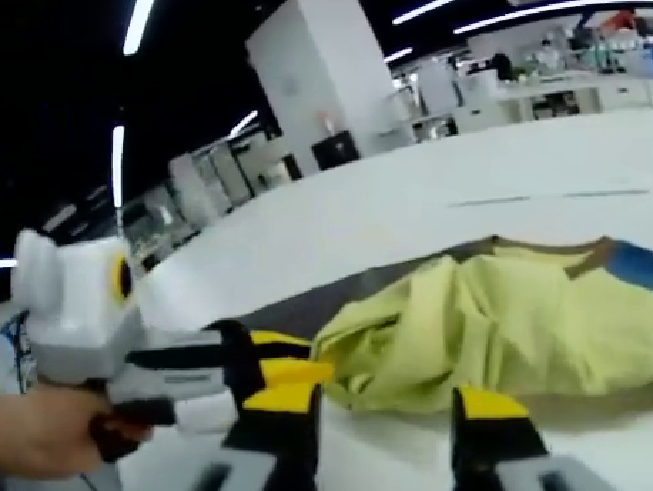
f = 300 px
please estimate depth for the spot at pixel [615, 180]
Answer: It's roughly 25.3 centimeters from the lens.
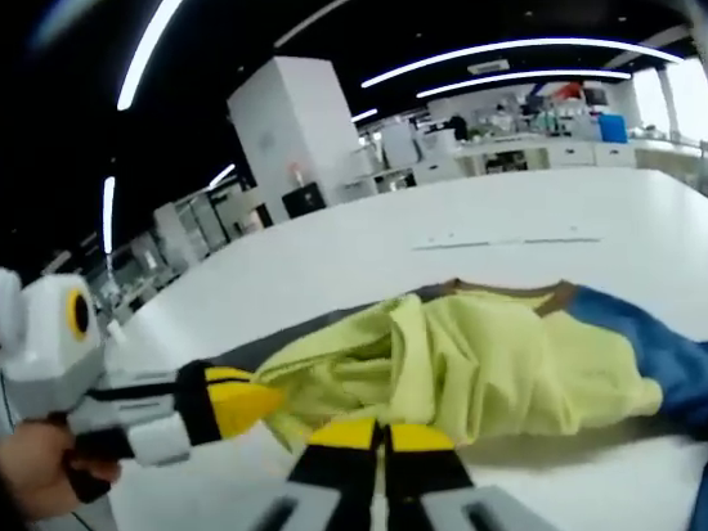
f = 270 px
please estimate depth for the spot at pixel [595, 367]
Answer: It's roughly 11.8 centimeters from the lens.
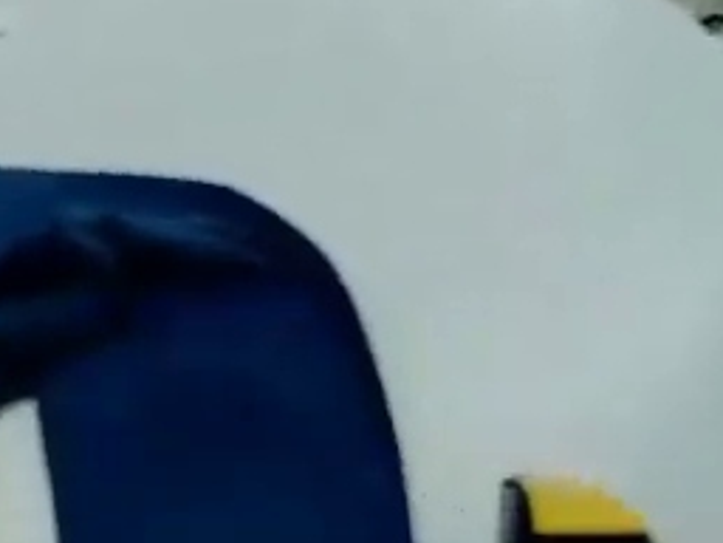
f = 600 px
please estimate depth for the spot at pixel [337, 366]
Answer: It's roughly 17.5 centimeters from the lens.
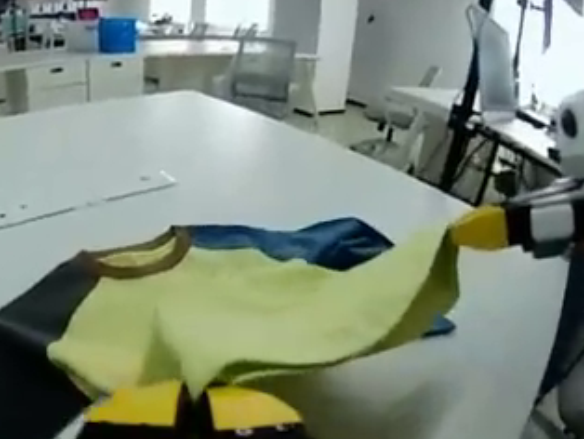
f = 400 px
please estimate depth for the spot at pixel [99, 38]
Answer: It's roughly 233.2 centimeters from the lens.
